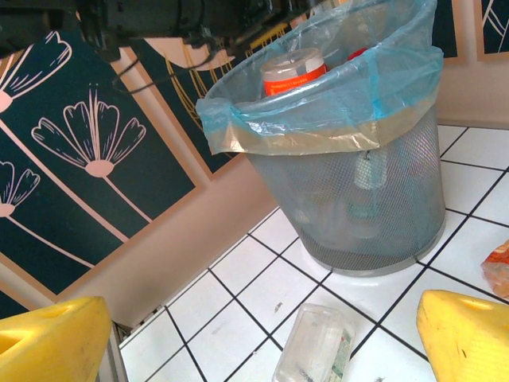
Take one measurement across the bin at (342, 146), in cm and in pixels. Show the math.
True size: about 24.6 cm
Edge pixels: (208, 140), (437, 136)
Size in pixels = sqrt((437 - 208)^2 + (140 - 136)^2) = 229 px
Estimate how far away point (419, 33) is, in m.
0.260
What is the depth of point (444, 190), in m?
0.475
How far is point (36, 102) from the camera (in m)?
0.455
